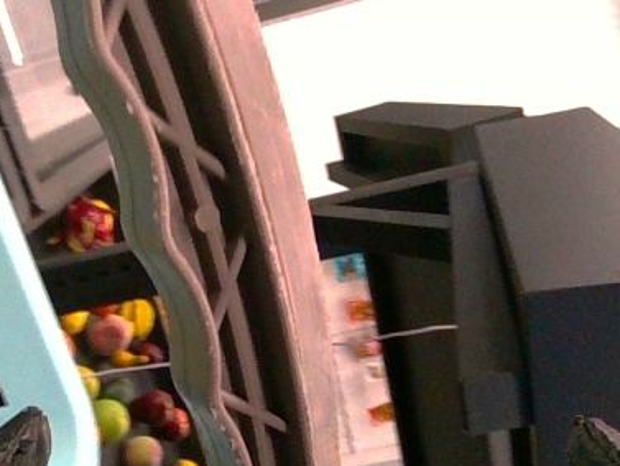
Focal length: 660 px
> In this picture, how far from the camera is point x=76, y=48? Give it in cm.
~7.2 cm
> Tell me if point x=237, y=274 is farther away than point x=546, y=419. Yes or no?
no
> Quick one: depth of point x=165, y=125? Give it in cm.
~7.8 cm
